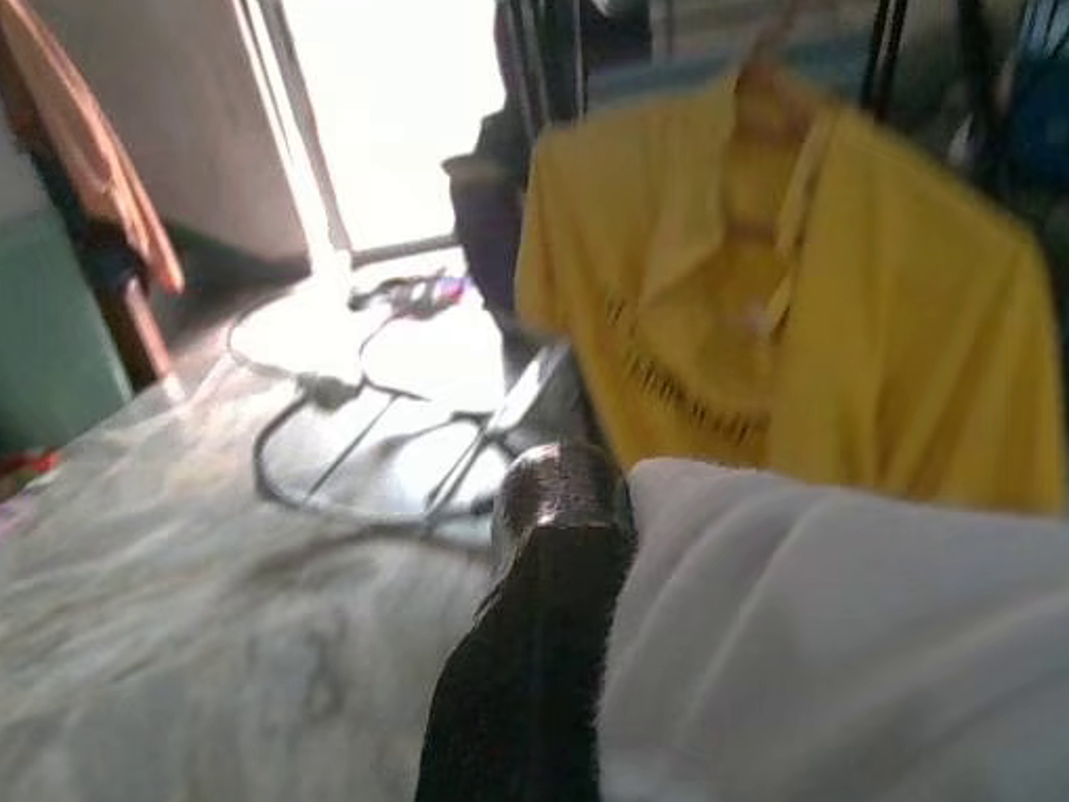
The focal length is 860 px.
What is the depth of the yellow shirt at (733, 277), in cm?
60.4
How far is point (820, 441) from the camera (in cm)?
58.2
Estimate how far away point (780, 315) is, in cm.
57.4
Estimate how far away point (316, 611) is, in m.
1.303
